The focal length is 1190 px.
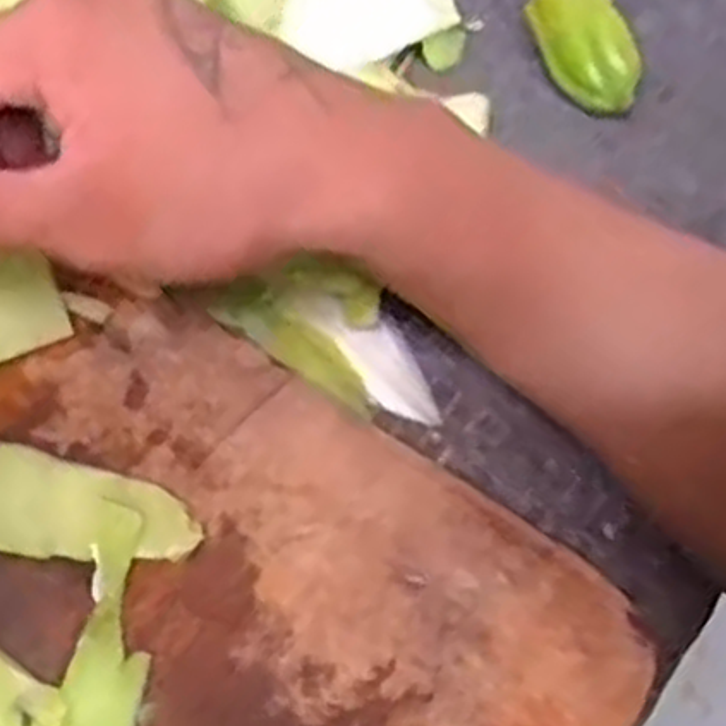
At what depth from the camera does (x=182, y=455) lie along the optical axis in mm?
355

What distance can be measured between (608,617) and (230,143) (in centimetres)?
17.3

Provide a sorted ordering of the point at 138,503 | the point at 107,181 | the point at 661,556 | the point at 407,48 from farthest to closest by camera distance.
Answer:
the point at 407,48, the point at 661,556, the point at 138,503, the point at 107,181

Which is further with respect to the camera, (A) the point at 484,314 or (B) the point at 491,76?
(B) the point at 491,76

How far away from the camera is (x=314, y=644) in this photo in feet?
1.086

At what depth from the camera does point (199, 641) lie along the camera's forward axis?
0.326 m

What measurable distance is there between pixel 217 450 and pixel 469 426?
3.98 inches

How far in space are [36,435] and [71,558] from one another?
0.044 m

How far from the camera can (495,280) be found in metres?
0.341

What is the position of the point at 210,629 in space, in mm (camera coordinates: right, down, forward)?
(-43, 75, 328)

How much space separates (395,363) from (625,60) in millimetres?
158

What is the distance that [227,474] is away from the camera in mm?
353

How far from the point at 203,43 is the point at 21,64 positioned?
4.8 centimetres

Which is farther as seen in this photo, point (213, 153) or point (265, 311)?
point (265, 311)

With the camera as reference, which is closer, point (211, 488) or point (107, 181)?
point (107, 181)

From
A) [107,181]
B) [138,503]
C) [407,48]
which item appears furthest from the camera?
[407,48]

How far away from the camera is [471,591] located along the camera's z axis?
0.348m

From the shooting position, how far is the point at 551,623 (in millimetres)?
349

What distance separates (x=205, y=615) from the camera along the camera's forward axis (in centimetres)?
33.0

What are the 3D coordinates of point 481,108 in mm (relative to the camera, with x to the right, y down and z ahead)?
(43, -94, 473)

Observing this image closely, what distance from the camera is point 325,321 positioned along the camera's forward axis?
0.414 meters

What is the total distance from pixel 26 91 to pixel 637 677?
235 mm

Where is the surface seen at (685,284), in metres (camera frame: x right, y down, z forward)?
(0.087, -0.020, 0.347)
